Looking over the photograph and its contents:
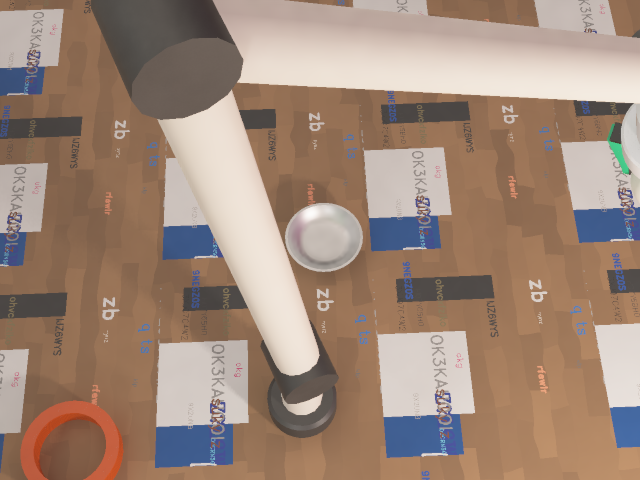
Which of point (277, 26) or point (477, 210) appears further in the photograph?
point (477, 210)

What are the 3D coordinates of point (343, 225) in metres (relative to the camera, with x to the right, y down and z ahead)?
(0.028, -0.017, 1.163)

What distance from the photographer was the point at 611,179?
3.928ft

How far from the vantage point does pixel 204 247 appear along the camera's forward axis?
1.159 m

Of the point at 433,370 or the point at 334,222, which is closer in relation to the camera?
the point at 433,370

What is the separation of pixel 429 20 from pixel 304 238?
0.630 meters

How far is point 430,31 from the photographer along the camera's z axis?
1.770 feet

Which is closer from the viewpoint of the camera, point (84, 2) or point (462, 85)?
point (462, 85)

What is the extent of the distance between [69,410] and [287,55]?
666mm

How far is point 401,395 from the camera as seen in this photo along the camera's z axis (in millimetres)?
1072

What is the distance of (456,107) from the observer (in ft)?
4.096

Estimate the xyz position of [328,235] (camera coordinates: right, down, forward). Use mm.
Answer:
(10, -5, 1160)

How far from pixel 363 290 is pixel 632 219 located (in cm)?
33.8

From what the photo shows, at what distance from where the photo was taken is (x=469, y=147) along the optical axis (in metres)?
1.220

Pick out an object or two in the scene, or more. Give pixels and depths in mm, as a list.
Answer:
- bowl (323, 237): 1159 mm

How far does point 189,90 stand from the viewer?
0.470 metres

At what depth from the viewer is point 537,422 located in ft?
3.468

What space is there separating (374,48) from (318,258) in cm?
64.2
